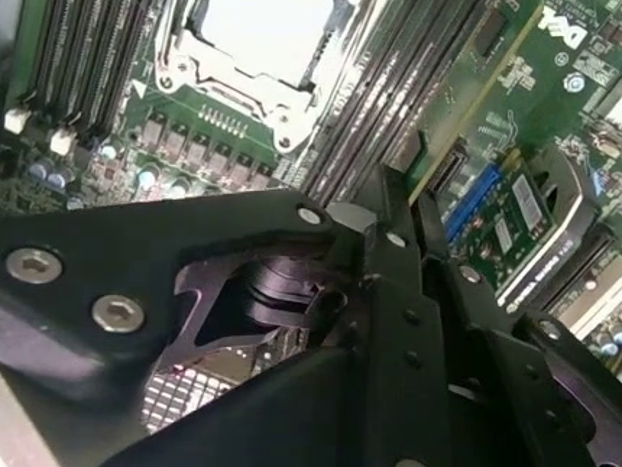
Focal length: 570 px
**The spot at (x=194, y=10) closer than the spot at (x=128, y=326)?**
no

**What is the distance between the camera and the spot at (x=347, y=359)?**
about 3.4 in

**Given the spot at (x=564, y=463) and the spot at (x=265, y=236), return the one farther from the camera.**
the spot at (x=265, y=236)

**Check whether the distance from the camera to the spot at (x=84, y=451) exceeds 5 in.**
no

**depth of the spot at (x=304, y=373)**
about 3.2 in

